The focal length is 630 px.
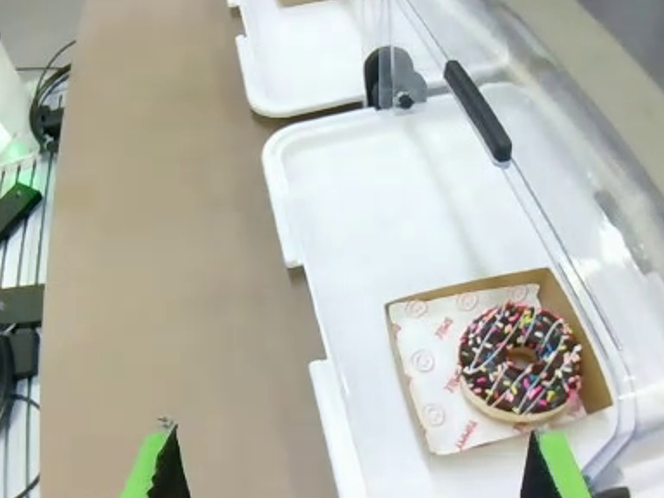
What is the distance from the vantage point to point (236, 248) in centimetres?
58.3

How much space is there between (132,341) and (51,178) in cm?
49.6

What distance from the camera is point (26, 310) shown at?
73.2cm

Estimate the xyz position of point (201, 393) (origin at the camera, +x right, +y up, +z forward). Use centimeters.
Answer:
(-10.6, -11.7, 49.2)

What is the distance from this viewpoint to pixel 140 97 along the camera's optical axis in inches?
29.80

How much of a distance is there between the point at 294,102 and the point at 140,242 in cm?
22.6

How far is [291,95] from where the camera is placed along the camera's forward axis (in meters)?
0.705

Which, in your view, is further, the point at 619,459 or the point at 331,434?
the point at 331,434

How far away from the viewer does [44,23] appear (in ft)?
9.050

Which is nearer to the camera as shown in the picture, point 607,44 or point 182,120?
point 182,120

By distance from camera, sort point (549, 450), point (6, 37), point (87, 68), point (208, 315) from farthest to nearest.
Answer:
point (6, 37) → point (87, 68) → point (208, 315) → point (549, 450)

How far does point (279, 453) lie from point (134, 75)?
56.4 centimetres

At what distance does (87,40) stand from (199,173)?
405 millimetres

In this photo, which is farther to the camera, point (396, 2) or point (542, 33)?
point (542, 33)

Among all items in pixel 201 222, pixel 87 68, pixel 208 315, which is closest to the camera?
pixel 208 315

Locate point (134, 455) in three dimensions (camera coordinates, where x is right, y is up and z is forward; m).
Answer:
(-0.157, -0.162, 0.461)

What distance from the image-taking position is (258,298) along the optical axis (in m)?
0.544

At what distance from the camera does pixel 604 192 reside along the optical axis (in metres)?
0.340

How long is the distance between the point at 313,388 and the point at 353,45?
1.506ft

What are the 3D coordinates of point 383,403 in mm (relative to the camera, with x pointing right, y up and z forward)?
(39, -116, 463)

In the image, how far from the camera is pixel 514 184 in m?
0.347

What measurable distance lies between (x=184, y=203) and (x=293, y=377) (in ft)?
0.770

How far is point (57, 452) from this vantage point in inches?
18.39
